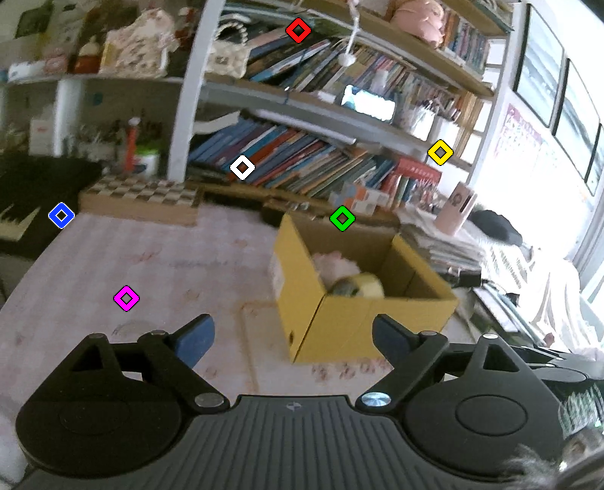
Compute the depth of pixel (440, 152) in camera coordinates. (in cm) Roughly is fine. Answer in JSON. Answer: {"result_cm": 78}
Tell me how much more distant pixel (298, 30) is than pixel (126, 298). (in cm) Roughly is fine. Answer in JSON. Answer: {"result_cm": 23}
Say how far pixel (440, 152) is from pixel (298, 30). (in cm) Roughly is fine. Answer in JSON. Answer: {"result_cm": 55}
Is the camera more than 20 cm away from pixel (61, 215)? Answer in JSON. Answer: {"result": true}
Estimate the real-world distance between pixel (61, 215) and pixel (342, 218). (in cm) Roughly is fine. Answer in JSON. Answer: {"result_cm": 73}
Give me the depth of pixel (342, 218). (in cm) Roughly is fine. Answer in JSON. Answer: {"result_cm": 83}
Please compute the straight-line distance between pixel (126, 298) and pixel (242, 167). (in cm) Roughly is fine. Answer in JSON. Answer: {"result_cm": 51}
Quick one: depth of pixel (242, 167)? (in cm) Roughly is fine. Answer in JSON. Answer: {"result_cm": 75}
